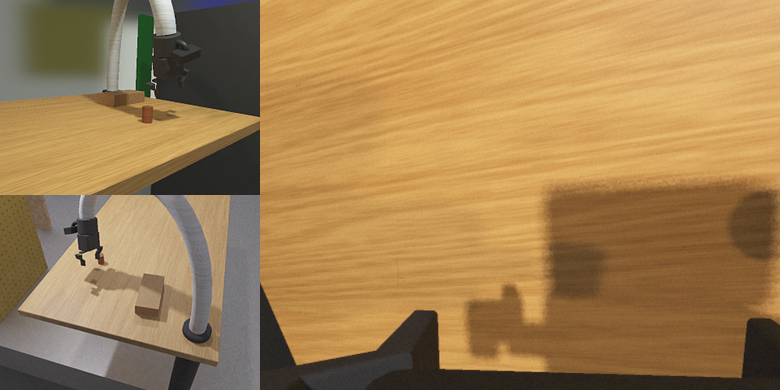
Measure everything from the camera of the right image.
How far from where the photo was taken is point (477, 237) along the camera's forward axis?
200 mm

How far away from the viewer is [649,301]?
178 mm

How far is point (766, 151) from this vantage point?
0.474 feet

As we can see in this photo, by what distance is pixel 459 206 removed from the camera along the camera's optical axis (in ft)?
0.652

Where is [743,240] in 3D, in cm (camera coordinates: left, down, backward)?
(-8.4, 1.7, -15.6)

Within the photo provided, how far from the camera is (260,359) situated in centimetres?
58.7

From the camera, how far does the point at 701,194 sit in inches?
6.17

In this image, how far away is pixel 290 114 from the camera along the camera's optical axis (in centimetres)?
21.9

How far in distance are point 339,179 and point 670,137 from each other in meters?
0.161

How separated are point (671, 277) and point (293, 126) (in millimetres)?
196

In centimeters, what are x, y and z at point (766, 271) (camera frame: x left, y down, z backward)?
(-9.3, 2.9, -15.6)

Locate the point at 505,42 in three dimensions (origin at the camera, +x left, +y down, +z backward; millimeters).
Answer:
(5, -59, -167)

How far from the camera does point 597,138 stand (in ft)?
0.541

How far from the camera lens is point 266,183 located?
0.242m

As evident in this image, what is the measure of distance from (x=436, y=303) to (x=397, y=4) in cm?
14.2
